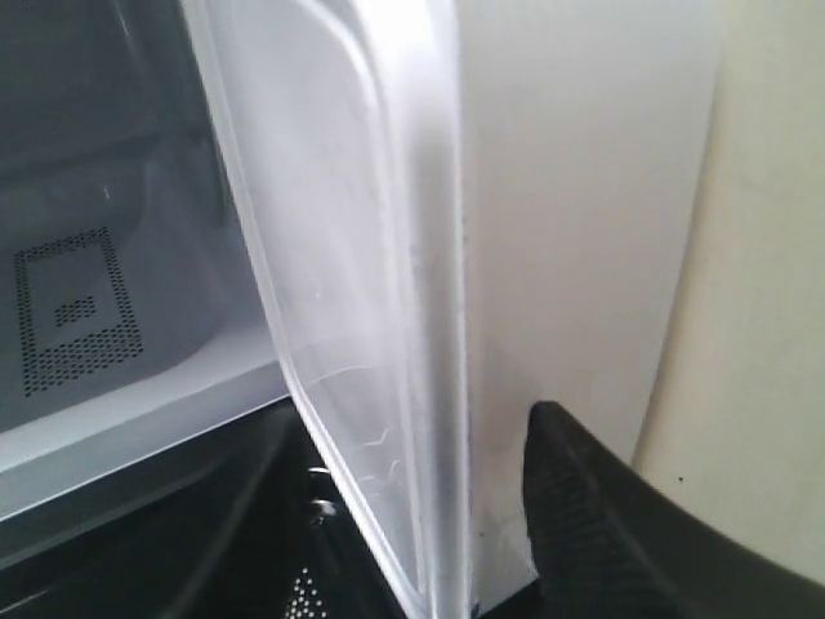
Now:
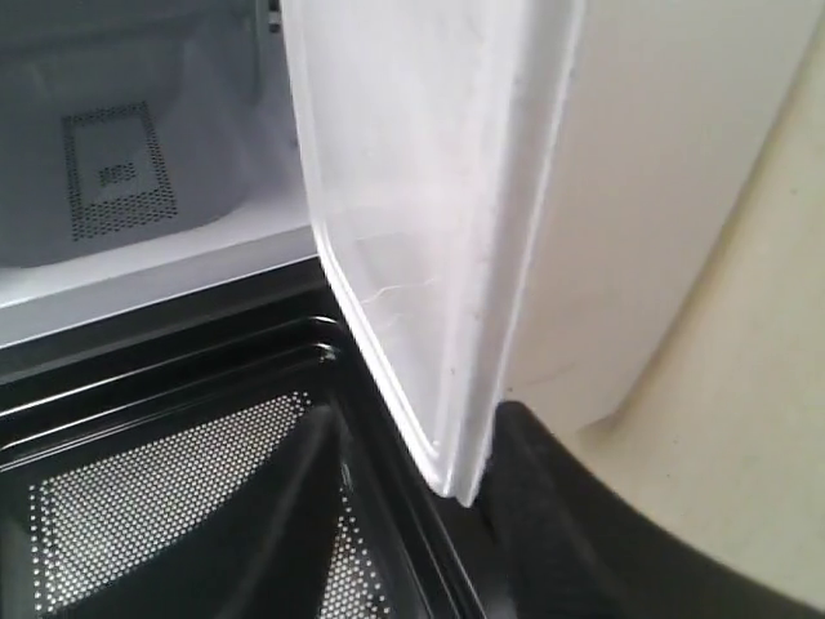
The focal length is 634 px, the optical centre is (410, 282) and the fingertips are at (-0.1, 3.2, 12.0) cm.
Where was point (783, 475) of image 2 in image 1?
out of view
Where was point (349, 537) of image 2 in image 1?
out of view
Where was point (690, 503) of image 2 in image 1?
out of view
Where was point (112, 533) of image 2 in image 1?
out of view
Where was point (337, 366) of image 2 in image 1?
[339, 527]
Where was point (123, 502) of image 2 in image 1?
out of view
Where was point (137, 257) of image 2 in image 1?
[100, 413]
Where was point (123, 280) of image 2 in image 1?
[82, 445]
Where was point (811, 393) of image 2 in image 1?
out of view
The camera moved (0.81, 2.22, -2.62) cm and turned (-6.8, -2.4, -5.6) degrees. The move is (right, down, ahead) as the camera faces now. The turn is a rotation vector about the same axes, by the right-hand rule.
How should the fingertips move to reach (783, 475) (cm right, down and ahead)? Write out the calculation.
Same point in image 1: out of view, so can't triangulate
Estimated depth ≈ 14.7 cm
Right of the camera ≈ 8.5 cm
Down from the camera ≈ 4.4 cm
Offset = (right, down, depth) − fingertips = (8.5, 4.4, 14.7) − (-0.1, 3.2, 12.0) = (8.6, 1.2, 2.7) cm
Between the fingers? no
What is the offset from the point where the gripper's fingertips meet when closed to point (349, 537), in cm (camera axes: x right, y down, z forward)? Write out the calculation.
Same point in image 1: out of view, so can't triangulate
Estimated depth ≈ 23.6 cm
Right of the camera = (x − centre x) × depth ÷ focal length = (349 − 410) × 23.6 ÷ 634 = -2.3 cm
Down from the camera = (y − centre y) × depth ÷ focal length = (537 − 282) × 23.6 ÷ 634 = 9.5 cm
Offset = (right, down, depth) − fingertips = (-2.3, 9.5, 23.6) − (-0.1, 3.2, 12.0) = (-2.2, 6.3, 11.6) cm
Between the fingers? no
